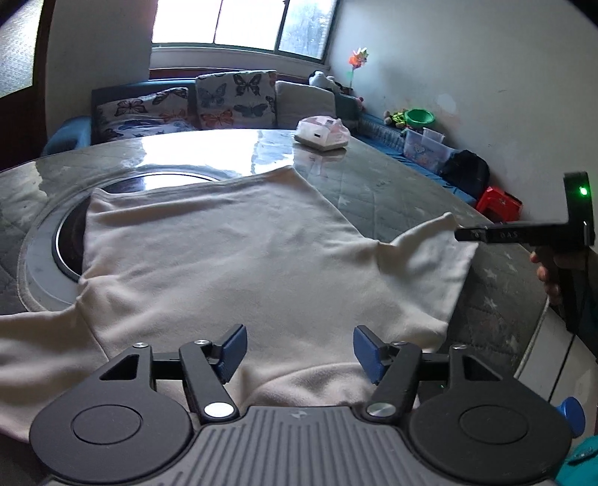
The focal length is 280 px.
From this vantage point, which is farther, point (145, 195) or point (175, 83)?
point (175, 83)

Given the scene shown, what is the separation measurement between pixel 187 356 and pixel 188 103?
1905 millimetres

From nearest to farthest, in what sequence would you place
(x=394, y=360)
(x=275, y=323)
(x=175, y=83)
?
(x=394, y=360) < (x=275, y=323) < (x=175, y=83)

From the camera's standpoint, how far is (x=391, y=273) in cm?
25.2

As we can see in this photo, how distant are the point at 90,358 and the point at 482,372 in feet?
0.652

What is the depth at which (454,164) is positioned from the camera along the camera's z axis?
1.759 m

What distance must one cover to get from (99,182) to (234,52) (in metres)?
2.589

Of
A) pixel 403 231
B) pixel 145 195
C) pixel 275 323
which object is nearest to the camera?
pixel 275 323

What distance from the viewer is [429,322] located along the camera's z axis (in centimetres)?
20.4

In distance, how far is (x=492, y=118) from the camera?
61.48 inches

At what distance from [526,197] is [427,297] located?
2.113 meters

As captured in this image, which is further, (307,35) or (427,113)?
(307,35)

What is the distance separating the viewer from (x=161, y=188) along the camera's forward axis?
0.311 metres

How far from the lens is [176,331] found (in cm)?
16.7

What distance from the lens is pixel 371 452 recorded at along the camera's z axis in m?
0.044

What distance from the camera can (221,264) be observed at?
0.755 ft

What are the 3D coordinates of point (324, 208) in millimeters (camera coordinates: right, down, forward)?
(29, -67, 332)

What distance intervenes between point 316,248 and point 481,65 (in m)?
2.421

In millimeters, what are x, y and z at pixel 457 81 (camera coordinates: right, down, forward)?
(1304, -1512, 1666)

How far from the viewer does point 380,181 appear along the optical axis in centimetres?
48.7

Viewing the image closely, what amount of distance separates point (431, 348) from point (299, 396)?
110 millimetres

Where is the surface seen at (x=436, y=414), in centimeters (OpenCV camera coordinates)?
(3.3, 3.6, 5.4)

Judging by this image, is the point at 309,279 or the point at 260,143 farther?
the point at 260,143
